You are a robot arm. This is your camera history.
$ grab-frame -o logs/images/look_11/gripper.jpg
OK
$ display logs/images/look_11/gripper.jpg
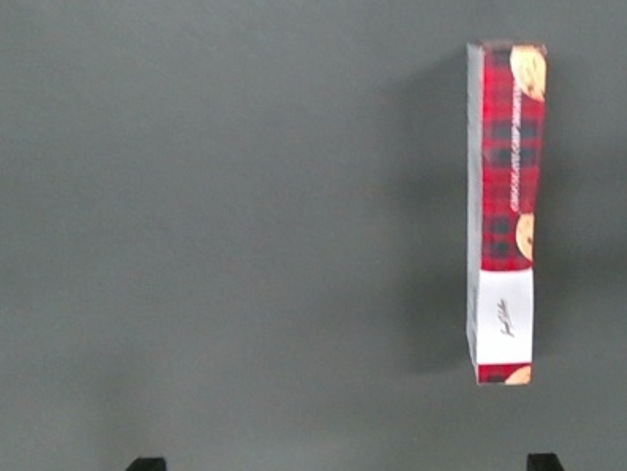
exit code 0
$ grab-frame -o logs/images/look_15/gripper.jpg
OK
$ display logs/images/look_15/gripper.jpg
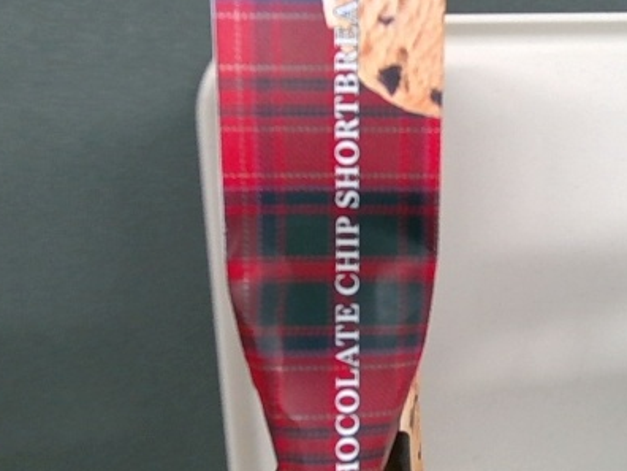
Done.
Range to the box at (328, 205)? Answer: 11.3 centimetres.
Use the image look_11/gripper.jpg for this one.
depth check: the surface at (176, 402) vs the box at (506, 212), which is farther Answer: The surface at (176, 402).
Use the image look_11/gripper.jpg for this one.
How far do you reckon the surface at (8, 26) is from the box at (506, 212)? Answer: 37.7 centimetres.
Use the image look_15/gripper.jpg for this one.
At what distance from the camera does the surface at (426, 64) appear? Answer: 10.9 centimetres.
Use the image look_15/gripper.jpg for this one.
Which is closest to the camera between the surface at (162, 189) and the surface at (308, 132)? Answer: The surface at (308, 132).
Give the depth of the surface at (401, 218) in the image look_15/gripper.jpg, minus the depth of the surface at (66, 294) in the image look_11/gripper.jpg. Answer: -42.1 centimetres.
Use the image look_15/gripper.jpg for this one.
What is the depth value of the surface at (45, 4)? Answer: 23.5 centimetres.
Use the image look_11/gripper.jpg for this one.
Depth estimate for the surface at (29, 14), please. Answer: 47.1 centimetres.
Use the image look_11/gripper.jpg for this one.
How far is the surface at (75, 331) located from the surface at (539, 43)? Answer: 44.1 centimetres.
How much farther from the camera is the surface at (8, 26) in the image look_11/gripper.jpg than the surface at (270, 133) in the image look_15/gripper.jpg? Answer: 36.2 centimetres.
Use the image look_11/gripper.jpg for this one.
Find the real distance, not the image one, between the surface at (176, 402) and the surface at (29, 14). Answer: 32.6 centimetres.
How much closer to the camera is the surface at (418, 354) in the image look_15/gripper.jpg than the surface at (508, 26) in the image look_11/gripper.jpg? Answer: 32.3 centimetres.
